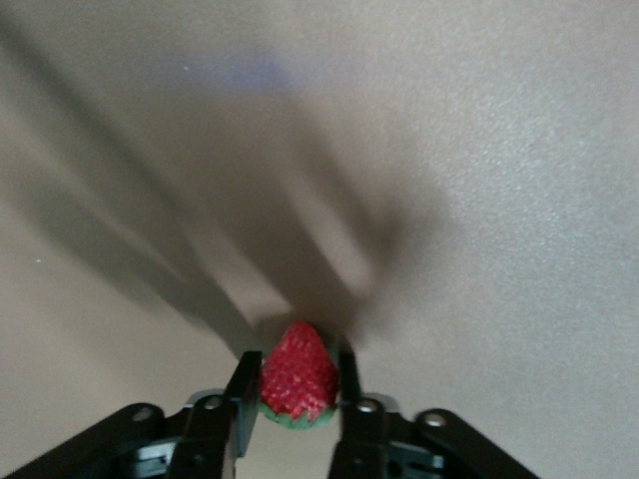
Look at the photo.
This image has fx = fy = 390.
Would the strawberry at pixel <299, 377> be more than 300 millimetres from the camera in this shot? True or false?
false

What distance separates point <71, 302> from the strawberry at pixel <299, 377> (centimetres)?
Looks like 9.9 centimetres.

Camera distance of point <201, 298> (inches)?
That's 5.8 inches.

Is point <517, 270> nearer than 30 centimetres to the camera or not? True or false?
true

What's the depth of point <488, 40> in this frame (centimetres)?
It's about 9.0 centimetres away.

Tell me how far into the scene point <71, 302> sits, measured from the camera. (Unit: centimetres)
Roughly 15.6 centimetres from the viewpoint.

